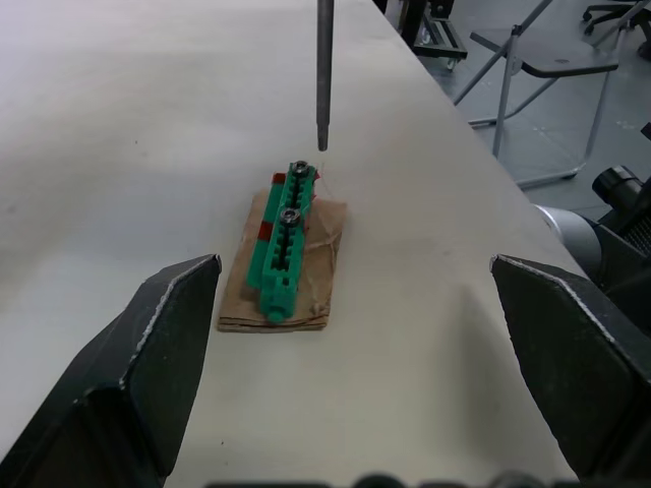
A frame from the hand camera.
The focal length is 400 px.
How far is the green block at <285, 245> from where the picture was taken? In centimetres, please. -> The depth is 10.2 cm.
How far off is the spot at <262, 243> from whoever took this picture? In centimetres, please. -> Close to 10.2 cm.
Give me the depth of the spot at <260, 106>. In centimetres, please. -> Around 16.7 cm.
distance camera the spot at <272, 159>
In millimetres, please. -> 142 mm.
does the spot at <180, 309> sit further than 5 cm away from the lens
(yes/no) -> yes
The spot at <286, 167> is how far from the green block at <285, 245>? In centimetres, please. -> I get 4.6 cm.
